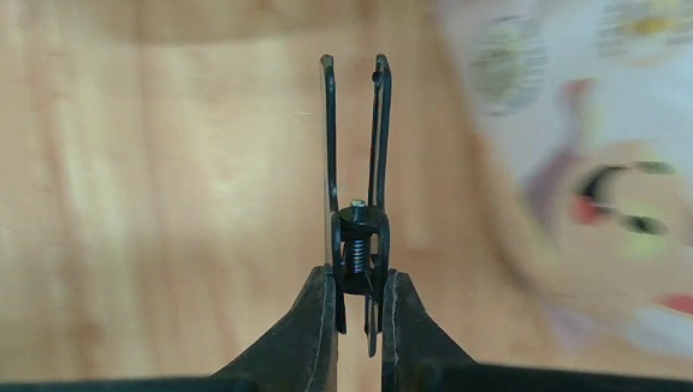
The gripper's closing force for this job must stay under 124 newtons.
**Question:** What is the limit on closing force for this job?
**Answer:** 124 newtons

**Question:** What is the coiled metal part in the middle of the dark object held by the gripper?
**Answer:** A small spring

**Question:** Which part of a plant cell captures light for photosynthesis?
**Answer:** The chloroplast

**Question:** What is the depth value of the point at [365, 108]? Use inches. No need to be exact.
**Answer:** 13in

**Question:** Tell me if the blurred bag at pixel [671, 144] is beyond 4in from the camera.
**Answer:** yep

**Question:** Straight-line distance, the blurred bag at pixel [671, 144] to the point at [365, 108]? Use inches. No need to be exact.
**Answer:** 7in

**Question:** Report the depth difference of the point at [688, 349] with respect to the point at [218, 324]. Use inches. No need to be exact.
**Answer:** -5in

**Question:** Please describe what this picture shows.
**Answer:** A gripper holds a dark metal clip-like object with two long prongs and a spring above a light wooden surface, with a blurry, mostly white printed item on the right.

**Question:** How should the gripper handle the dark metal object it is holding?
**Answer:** Grip it firmly but gently, keeping it steady

